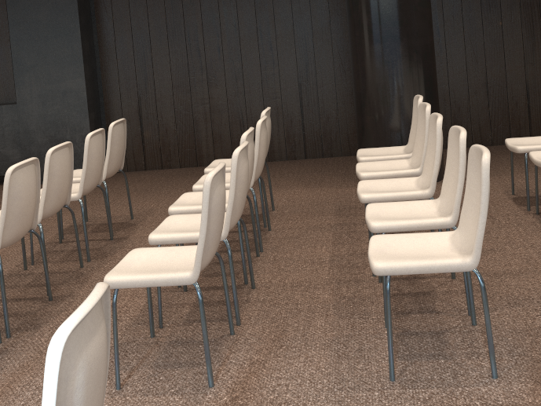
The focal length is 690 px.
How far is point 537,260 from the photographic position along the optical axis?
4.24 metres

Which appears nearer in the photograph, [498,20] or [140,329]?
[140,329]

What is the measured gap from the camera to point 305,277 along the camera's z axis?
4321 mm

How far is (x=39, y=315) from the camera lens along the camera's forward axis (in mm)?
4130

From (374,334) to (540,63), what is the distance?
5.31 m

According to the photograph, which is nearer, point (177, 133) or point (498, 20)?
point (498, 20)

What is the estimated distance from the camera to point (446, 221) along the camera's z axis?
11.6 feet

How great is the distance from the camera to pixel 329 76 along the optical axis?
25.8ft

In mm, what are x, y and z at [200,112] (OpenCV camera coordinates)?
(-828, -1058, 8108)

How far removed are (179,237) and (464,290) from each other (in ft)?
5.14

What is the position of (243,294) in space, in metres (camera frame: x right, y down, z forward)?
(-0.16, 0.51, 4.14)

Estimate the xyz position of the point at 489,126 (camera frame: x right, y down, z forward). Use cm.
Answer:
(250, -86, 783)

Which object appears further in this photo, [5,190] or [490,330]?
[5,190]

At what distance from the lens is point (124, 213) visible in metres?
6.34

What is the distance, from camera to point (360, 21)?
20.0 ft

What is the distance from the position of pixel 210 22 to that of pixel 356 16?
231 cm

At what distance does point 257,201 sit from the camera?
6315mm

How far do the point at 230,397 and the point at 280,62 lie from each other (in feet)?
17.7

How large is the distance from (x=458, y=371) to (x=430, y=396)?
236mm

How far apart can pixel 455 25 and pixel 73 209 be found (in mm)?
4564

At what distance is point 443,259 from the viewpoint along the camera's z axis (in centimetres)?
297

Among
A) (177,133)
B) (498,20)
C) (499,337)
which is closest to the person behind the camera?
(499,337)

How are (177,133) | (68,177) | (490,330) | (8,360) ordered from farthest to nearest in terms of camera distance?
(177,133)
(68,177)
(8,360)
(490,330)
